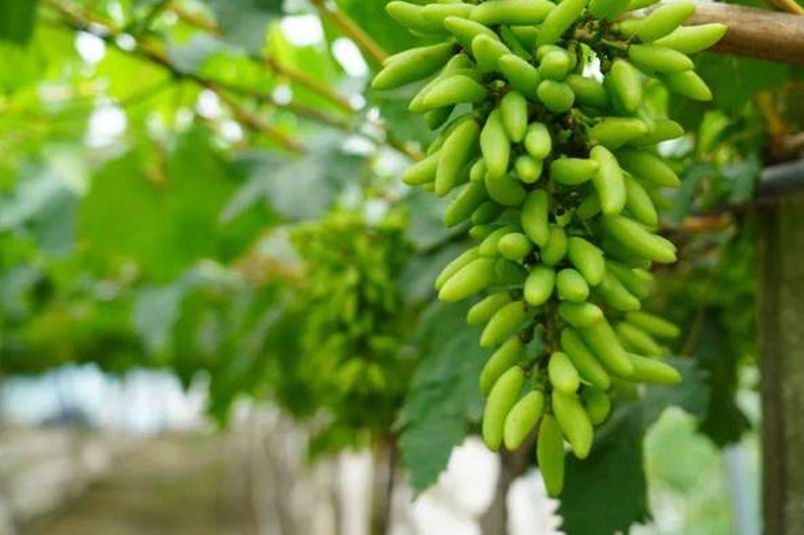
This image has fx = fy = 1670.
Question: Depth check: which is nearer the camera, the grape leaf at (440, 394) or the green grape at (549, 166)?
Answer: the green grape

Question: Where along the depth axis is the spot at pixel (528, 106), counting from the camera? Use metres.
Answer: approximately 0.689 m

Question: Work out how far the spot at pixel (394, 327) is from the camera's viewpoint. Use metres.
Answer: approximately 1.223 m

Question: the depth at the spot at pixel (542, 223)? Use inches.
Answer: approximately 27.0 in

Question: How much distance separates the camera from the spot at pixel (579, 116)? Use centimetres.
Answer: approximately 69.5 cm

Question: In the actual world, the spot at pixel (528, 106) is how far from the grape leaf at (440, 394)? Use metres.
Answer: approximately 0.373 m

